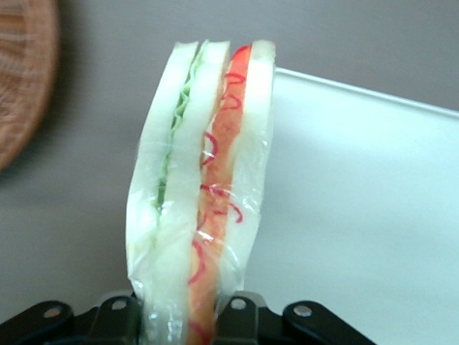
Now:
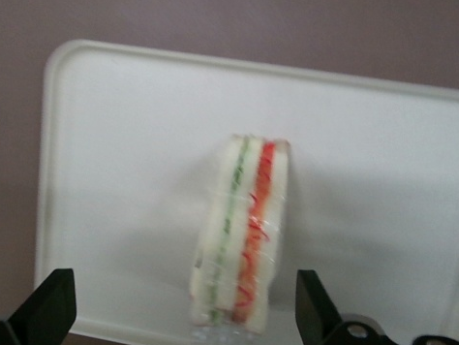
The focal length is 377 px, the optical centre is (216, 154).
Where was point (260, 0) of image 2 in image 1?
[446, 44]
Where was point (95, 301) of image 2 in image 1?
hidden
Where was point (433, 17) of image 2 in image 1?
out of view
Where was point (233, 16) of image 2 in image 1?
[418, 56]
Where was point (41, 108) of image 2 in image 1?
hidden
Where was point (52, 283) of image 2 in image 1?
on the gripper
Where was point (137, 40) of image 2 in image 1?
[320, 67]
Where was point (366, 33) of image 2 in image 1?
out of view
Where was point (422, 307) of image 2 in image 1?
out of view
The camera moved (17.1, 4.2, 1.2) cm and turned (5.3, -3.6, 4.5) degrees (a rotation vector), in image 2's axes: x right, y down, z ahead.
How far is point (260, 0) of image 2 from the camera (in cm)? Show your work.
In image 1: (446, 44)
Lens distortion: small
With the camera's turn undone = (446, 44) rotated by (-5.3, 3.6, -4.5) degrees = (465, 59)
Disparity in x = 465 - 260 = 205 px
Pixels from centre = 465 - 216 = 249 px
Depth = (focal length * move right - pixels from centre * move ahead) / disparity = (377 * 17.1 - 249 * 1.2) / 205 = (6446.7 - 298.8) / 205 = 6147.9 / 205 = 30.0 cm
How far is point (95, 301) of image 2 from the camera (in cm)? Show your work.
In image 1: hidden, so can't triangulate
Estimated depth: about 35.4 cm
